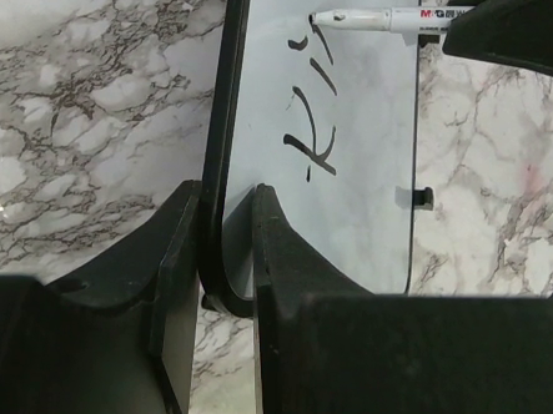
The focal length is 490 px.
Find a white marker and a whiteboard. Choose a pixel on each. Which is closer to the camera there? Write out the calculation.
White marker: pixel (430, 20), depth ~ 17.4 cm
Whiteboard: pixel (323, 122), depth ~ 19.9 cm
Comparison: 17.4 < 19.9
Closer: white marker
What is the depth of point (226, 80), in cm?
13.8
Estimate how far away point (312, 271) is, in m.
0.083
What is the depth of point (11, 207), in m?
0.294
